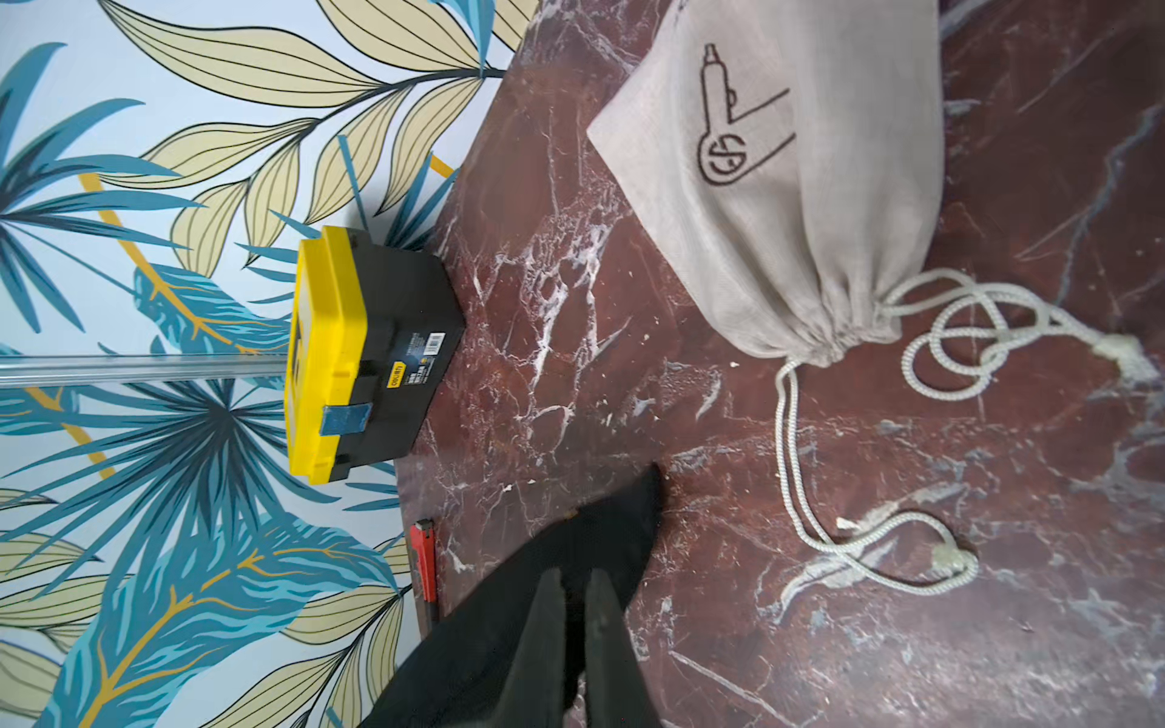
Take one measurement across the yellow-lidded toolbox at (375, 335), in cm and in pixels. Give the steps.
Actual size ≈ 34.1 cm
Opposite edges: (361, 464), (386, 247)
Size in pixels = √((386 − 361)² + (464 − 247)²) = 218 px
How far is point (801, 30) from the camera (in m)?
0.159
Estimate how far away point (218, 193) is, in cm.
51.8
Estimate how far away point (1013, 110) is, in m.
0.171
